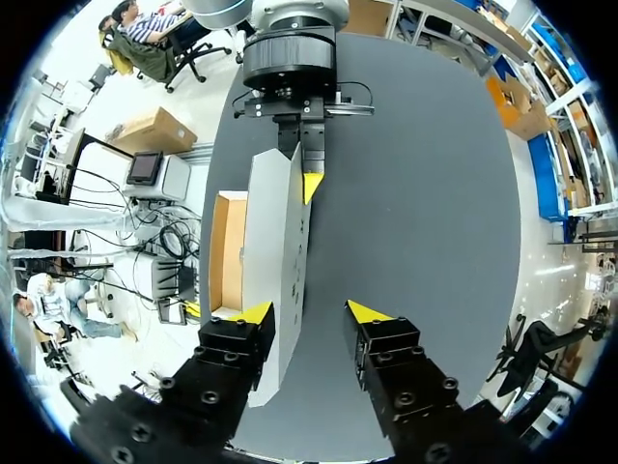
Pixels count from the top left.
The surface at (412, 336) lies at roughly 73 mm from the camera.
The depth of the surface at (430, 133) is 313 mm.
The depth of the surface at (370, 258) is 309 mm.
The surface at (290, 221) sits 163 mm from the camera.
